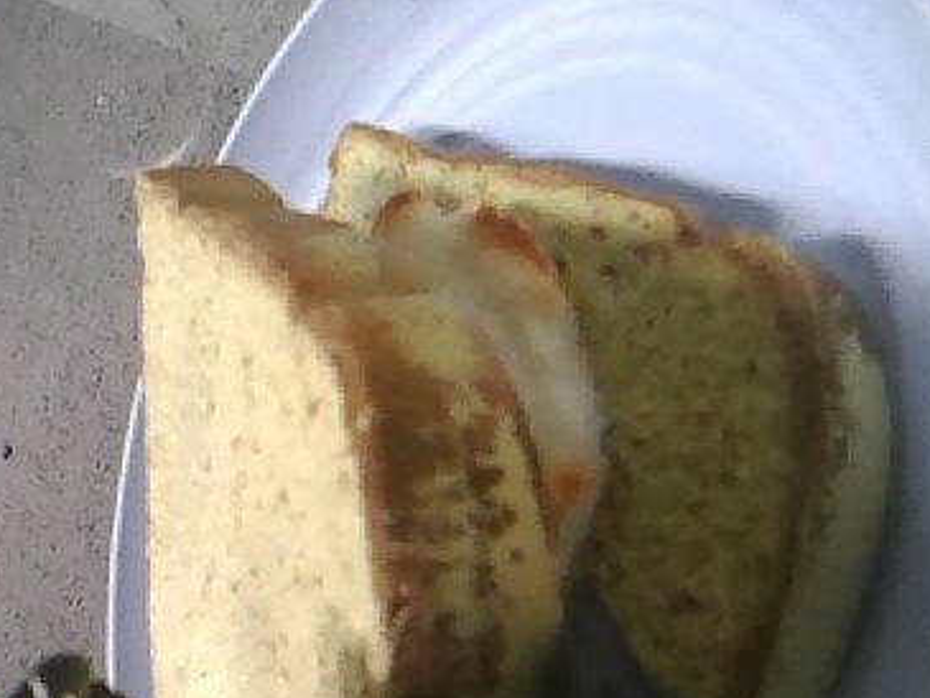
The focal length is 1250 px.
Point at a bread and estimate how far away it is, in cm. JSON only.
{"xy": [357, 579], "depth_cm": 10.7}
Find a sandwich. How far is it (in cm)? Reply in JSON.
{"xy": [403, 439], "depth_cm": 10.6}
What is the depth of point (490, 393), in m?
0.11
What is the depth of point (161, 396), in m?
0.17
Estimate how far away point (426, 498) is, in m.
0.10
